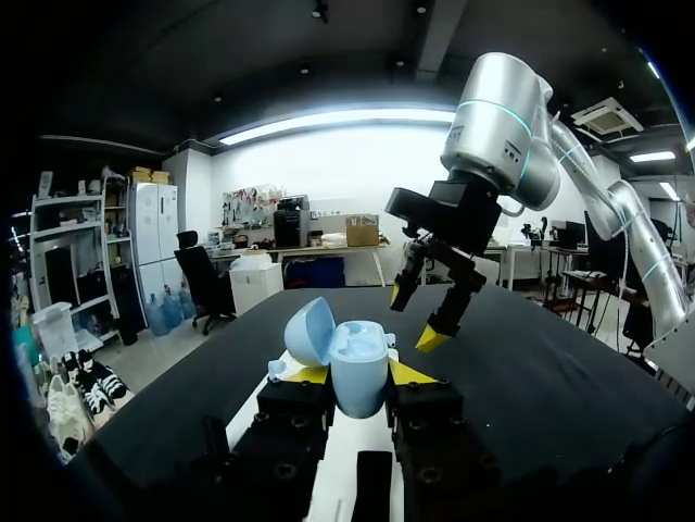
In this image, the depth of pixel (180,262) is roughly 176.2 centimeters.
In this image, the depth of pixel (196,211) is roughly 280.4 centimeters.
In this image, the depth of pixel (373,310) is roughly 48.9 centimeters.
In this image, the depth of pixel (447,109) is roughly 227.5 centimeters.
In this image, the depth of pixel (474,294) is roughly 55.6 centimeters.
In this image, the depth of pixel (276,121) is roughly 235.2 centimeters.
